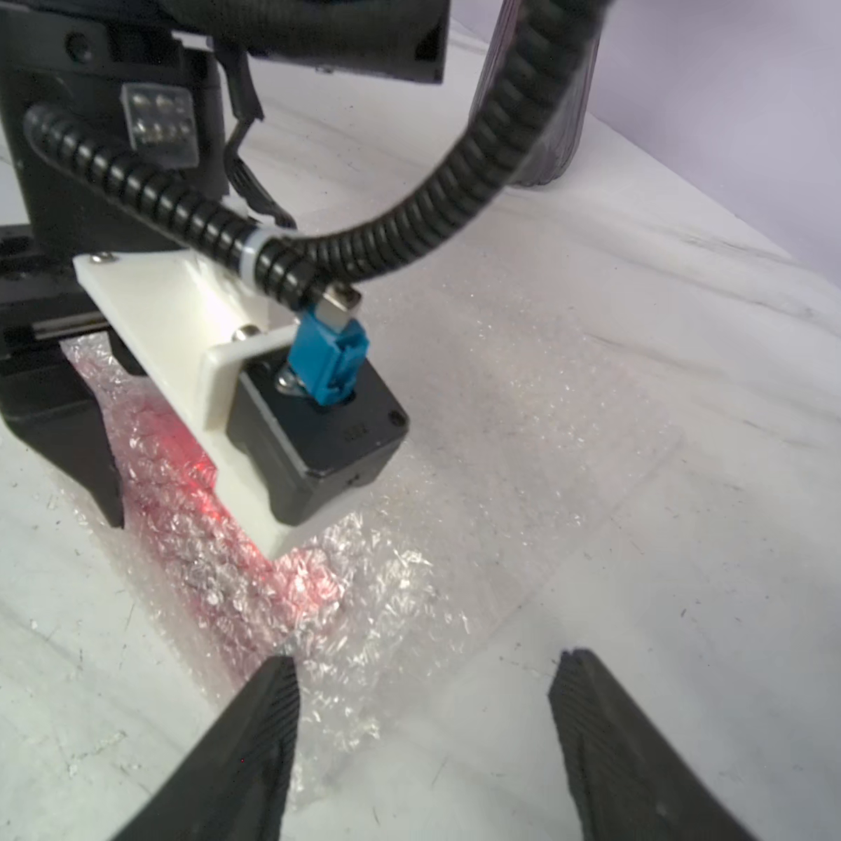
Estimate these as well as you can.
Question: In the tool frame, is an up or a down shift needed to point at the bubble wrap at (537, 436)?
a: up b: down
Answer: b: down

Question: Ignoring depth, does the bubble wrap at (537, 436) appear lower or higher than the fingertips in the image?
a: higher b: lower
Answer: a: higher

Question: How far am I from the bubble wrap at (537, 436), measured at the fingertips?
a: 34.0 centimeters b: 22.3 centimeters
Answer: b: 22.3 centimeters

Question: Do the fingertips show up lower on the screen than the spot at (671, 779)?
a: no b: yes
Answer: a: no

